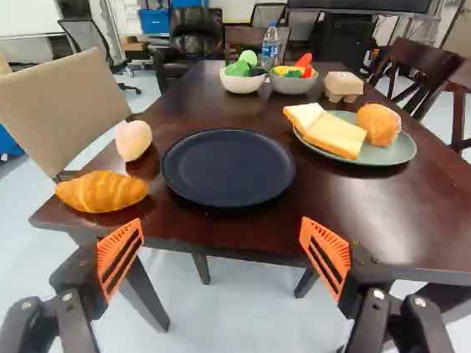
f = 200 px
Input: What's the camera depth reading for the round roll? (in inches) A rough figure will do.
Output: 17
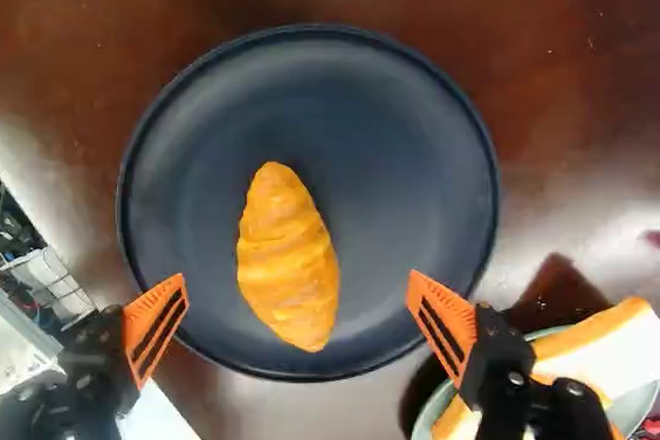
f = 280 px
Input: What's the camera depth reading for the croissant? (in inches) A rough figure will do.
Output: 6
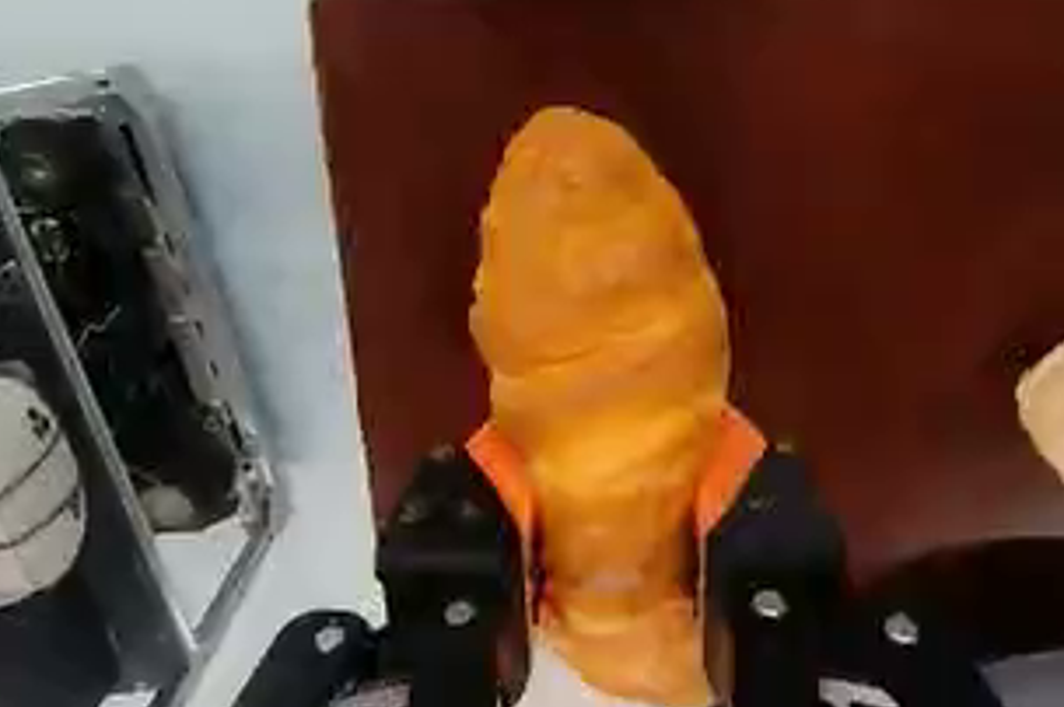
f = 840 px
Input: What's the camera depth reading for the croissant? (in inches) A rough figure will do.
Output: 6
